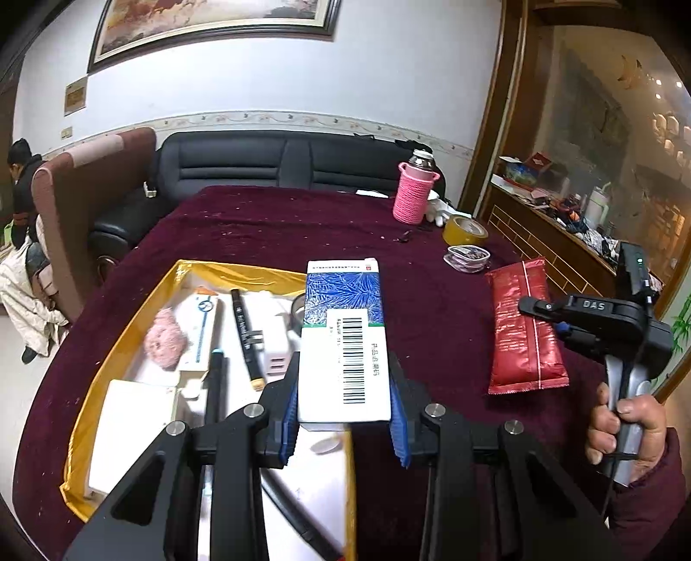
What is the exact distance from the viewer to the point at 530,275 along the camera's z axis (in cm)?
25.4

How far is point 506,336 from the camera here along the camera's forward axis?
23.9 centimetres

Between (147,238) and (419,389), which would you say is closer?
(419,389)

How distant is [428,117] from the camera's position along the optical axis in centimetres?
149.9

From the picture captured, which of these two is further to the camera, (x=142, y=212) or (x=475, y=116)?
(x=475, y=116)

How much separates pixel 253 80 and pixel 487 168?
163.0 cm

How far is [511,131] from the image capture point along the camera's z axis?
1.13 metres

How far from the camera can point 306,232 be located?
19.72 inches

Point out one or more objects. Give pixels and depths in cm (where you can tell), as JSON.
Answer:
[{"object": "pink ball", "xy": [165, 338], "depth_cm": 20.8}, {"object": "black pen", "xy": [244, 332], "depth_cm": 26.3}, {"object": "yellow tray", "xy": [82, 414]}]

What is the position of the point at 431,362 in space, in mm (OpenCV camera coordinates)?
(103, 86, 296)

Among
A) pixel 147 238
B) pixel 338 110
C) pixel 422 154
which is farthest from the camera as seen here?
pixel 338 110

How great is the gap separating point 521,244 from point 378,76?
133.8 centimetres

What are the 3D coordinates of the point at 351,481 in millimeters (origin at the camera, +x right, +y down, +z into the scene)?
(4, 127, 143)

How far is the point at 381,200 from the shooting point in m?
0.74

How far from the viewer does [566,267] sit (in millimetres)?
826

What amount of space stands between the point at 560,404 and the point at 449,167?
74.98 inches

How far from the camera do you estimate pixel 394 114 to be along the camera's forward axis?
58.01 inches

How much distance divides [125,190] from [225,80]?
909mm
